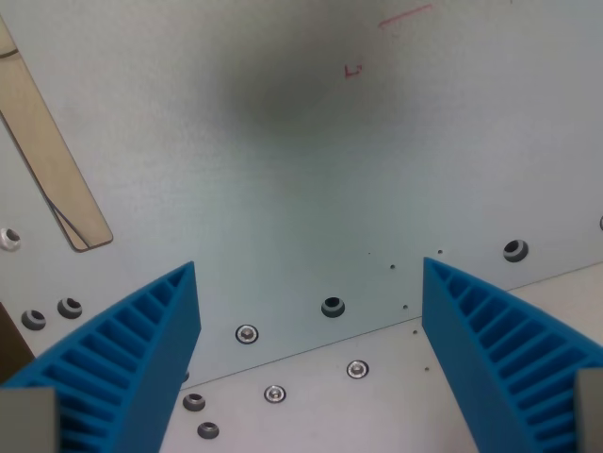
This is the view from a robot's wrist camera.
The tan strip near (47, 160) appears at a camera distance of 38.7 cm.
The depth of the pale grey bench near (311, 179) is 39.7 cm.
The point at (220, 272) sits 42.6 cm from the camera.
